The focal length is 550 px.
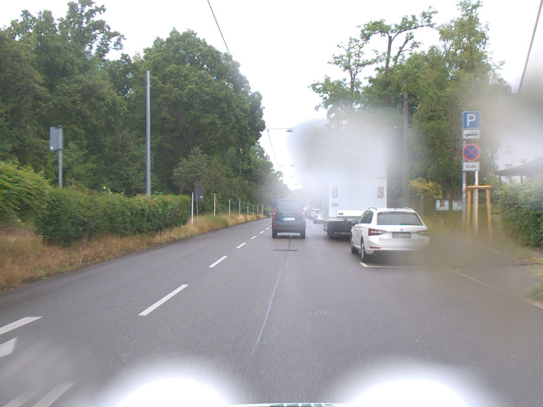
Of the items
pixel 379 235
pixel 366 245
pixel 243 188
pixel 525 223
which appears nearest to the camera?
pixel 379 235

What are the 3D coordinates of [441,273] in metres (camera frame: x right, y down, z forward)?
(3.88, 1.53, 12.42)

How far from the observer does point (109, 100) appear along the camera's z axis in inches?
1530

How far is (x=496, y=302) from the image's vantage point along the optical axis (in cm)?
882

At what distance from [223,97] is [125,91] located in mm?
8886

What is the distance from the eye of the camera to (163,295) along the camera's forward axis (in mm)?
9421

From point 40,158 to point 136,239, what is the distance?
44.2 ft

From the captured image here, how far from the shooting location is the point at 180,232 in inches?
1029

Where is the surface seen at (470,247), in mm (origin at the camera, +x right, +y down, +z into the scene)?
(4960, 1042, 13571)

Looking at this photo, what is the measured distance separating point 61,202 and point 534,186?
603 inches

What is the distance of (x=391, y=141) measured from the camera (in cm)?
4958

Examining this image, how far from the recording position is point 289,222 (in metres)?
25.2

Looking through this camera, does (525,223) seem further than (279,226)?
No

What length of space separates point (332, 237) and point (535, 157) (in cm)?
1433

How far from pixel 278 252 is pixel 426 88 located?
756 inches

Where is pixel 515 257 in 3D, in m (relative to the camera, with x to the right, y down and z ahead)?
(5.97, 1.27, 13.28)

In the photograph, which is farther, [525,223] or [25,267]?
[525,223]

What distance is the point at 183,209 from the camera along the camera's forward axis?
88.8 feet

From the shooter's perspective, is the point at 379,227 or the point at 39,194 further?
the point at 379,227

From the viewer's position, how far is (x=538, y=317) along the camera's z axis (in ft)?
24.7

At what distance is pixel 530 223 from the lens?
1867 cm

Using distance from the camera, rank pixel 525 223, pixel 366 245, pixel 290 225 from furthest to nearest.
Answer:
pixel 290 225
pixel 525 223
pixel 366 245

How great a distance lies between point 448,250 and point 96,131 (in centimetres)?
3143
